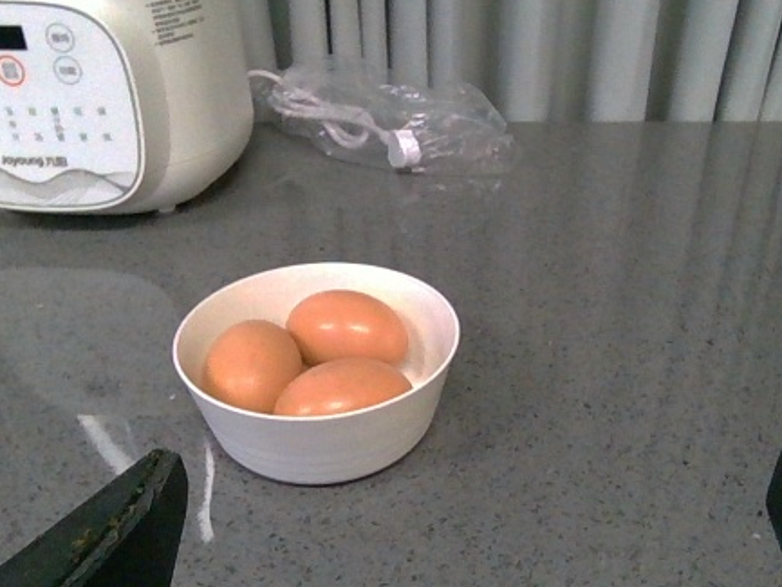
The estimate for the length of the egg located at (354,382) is 1.9 inches.
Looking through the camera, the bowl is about 10.4 inches away.
